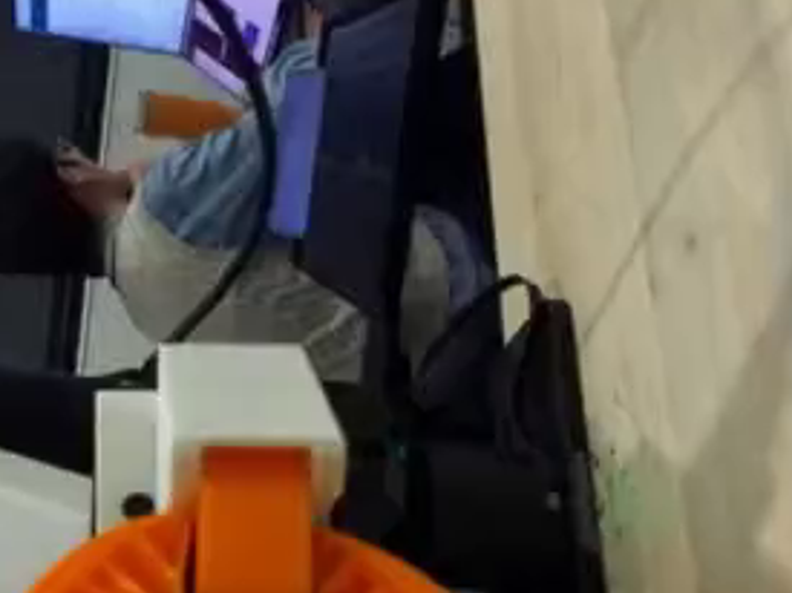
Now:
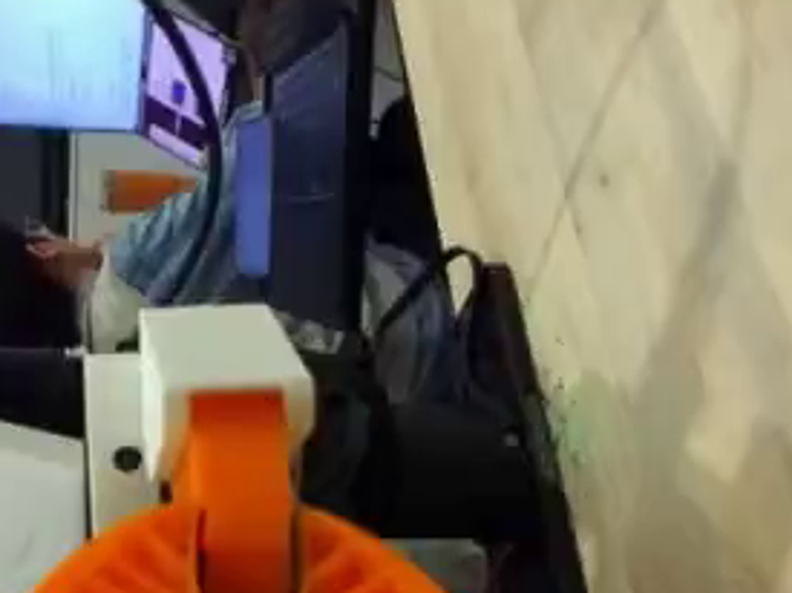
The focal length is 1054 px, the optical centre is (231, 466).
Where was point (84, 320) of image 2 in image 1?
[109, 251]
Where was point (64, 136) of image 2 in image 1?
[105, 49]
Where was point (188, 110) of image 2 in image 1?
[235, 37]
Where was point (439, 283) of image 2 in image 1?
[490, 309]
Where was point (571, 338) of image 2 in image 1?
[631, 401]
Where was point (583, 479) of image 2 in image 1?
[625, 553]
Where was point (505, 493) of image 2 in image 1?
[540, 551]
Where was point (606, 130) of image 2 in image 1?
[698, 183]
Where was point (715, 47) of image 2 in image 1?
out of view
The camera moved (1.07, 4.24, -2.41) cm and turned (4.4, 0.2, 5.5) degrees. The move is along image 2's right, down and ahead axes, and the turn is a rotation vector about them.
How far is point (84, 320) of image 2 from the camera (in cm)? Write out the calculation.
In image 1: (109, 251)
Lens distortion: small
Corrected for the turn = (109, 251) rotated by (-4.4, -0.2, -5.5) degrees = (91, 347)
Disparity in y = 347 - 320 = 27 px
Pixels from centre = 347 - 466 = -119 px
Depth = (focal length * move down - pixels from centre * move ahead) / disparity = (1054 * 4.24 - (-119) * (-2.41)) / 27 = (4468.96 - 286.79) / 27 = 4182.17 / 27 = 154.9 cm
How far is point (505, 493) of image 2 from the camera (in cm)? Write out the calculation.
In image 1: (540, 551)
Lens distortion: small
Corrected for the turn = (540, 551) rotated by (-4.4, -0.2, -5.5) degrees = (549, 603)
Disparity in y = 603 - 493 = 110 px
Pixels from centre = 603 - 466 = 137 px
Depth = (focal length * move down - pixels from centre * move ahead) / disparity = (1054 * 4.24 - 137 * (-2.41)) / 110 = (4468.96 - (-330.17)) / 110 = 4799.13 / 110 = 43.6 cm
